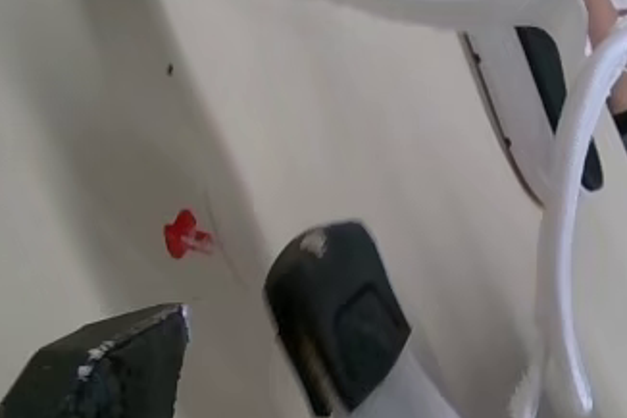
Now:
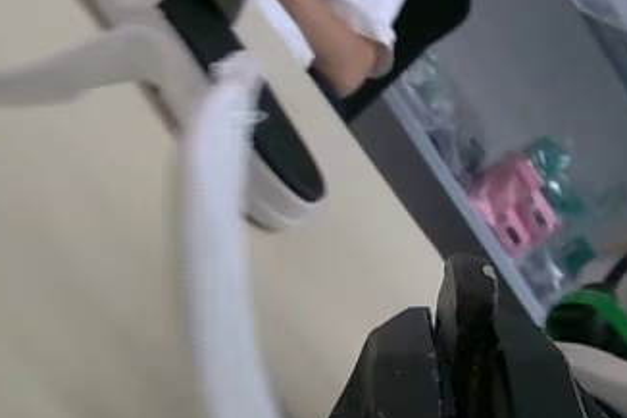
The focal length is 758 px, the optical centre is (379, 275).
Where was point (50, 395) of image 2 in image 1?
hidden
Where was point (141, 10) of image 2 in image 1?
out of view
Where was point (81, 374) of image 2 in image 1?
[397, 262]
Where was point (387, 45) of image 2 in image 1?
out of view
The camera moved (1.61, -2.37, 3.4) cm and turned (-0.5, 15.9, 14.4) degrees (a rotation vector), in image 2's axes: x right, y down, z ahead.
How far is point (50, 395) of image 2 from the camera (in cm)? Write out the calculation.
Same point in image 1: hidden, so can't triangulate
Estimated depth ≈ 17.3 cm
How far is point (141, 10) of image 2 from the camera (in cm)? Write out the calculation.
Same point in image 1: out of view, so can't triangulate
Estimated depth ≈ 31.6 cm
